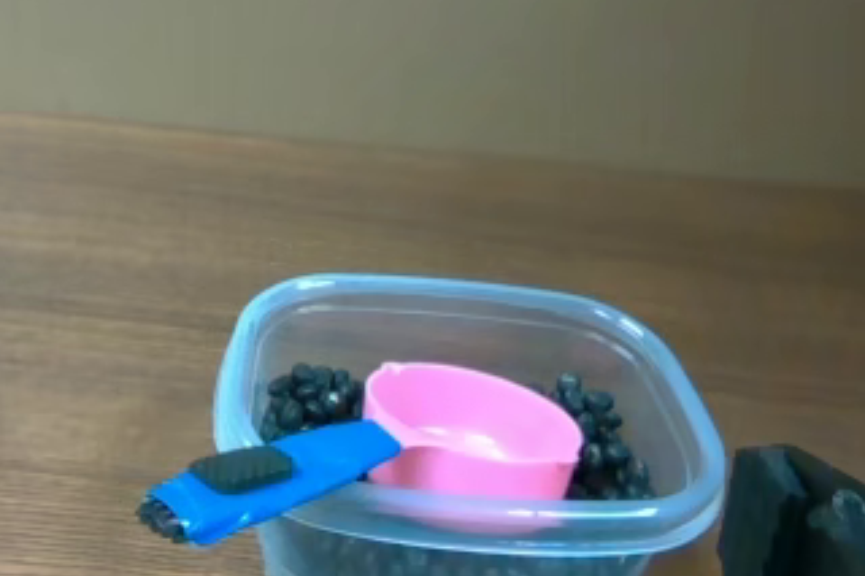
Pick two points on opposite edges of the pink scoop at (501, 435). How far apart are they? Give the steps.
Actual span ≈ 7.2 cm
Endpoints: (372, 419), (579, 445)
Apparent span = sqrt((579 - 372)^2 + (445 - 419)^2) = 209 px
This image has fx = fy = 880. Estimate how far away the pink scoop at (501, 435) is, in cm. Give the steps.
Depth = focal length * actual span / apparent span = 880 * 7.2 / 209 = 30.3 cm
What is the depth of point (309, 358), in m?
0.341
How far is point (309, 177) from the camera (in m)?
0.584
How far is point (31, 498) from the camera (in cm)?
32.2
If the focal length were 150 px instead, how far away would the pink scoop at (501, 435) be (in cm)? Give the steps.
Depth = focal length * actual span / apparent span = 150 * 7.2 / 209 = 5.2 cm
